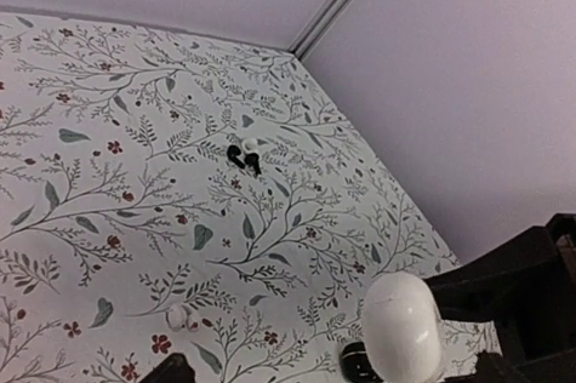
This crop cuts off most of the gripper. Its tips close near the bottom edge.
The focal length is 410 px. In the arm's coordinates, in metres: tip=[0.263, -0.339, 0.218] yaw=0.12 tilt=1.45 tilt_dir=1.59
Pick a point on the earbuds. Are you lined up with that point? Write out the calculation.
Earbuds: at (244, 156)
Going straight down, the gripper lands: below the picture
Error right in the picture: about 0.027 m
Error up in the picture: about 0.372 m
Picture right, in the arm's axes = (cos(yaw), sin(yaw)) = (cos(0.12), sin(0.12)) = (0.993, 0.120)
Picture up, in the arm's axes = (-sin(yaw), cos(yaw)) = (-0.120, 0.993)
Move = error right * picture right + error up * picture up = 0.027 * (0.993, 0.120) + 0.372 * (-0.120, 0.993) = (-0.018, 0.373) m
New position = tip + move = (0.263, -0.339) + (-0.018, 0.373) = (0.245, 0.034) m
Distance to move = sqrt((-0.018)^2 + 0.373^2) = 0.373 m
Lined up (within 0.02 m)? 0.373 >= 0.02, so no
